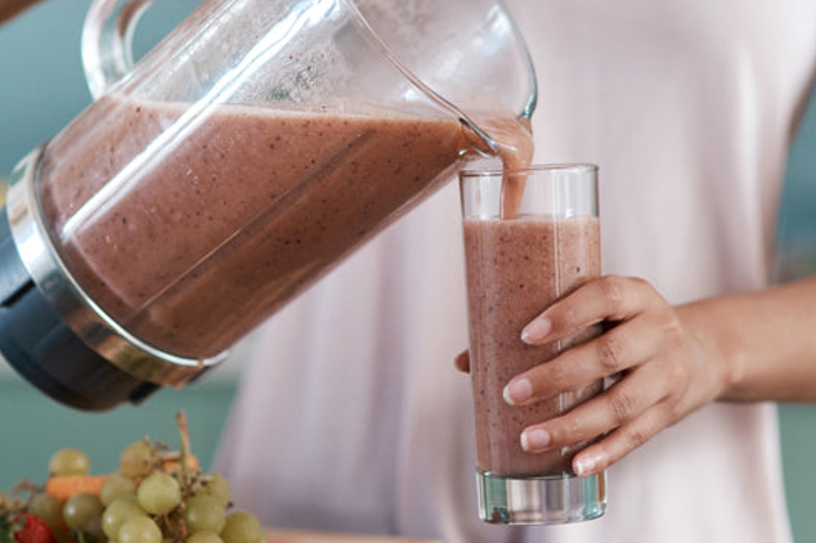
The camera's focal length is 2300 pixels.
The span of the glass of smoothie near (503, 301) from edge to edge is 0.05 m.
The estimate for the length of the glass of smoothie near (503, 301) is 0.14 m.
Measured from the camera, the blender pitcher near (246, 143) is 0.93 m away.
